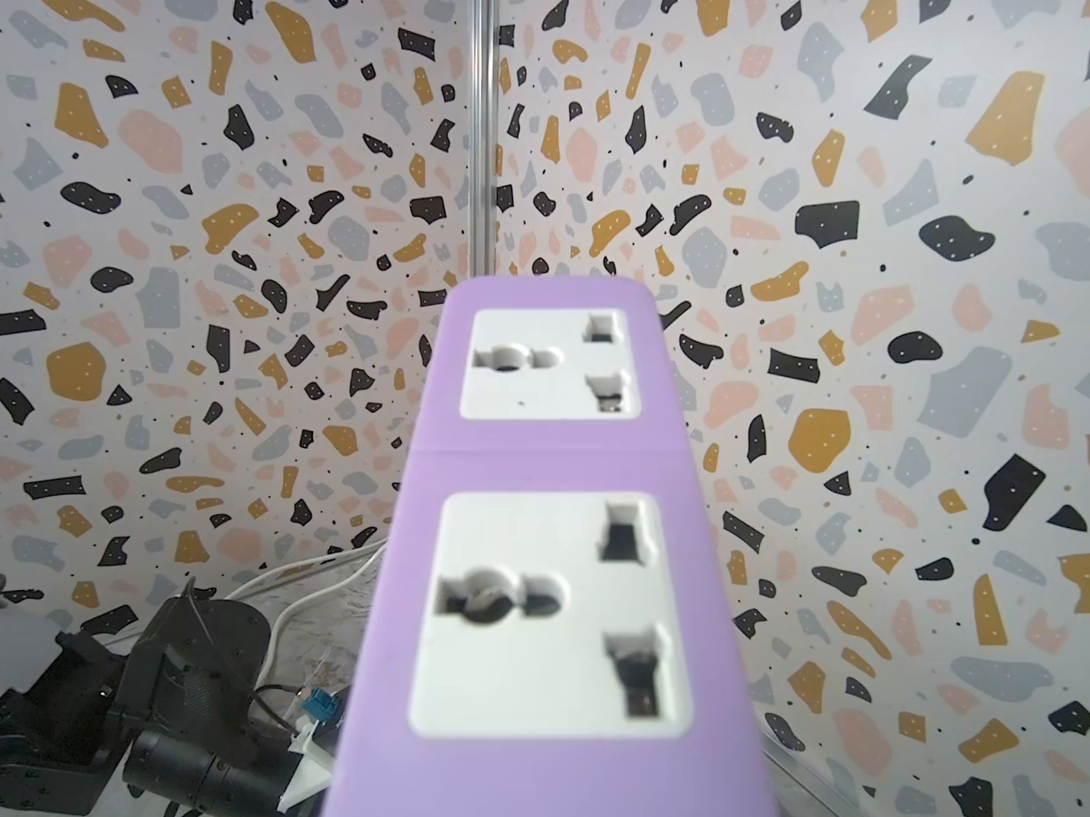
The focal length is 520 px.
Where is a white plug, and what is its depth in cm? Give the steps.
Pixel: (552, 648)
Opposite edges: (424, 615), (676, 615)
Apparent size = 676 − 424 = 252 px
Actual size ≈ 3.2 cm
Distance from the camera = focal length × actual size / apparent size = 520 × 3.2 / 252 = 6.6 cm
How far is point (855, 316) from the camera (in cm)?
46.3
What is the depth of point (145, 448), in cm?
67.6
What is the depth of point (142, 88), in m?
0.570
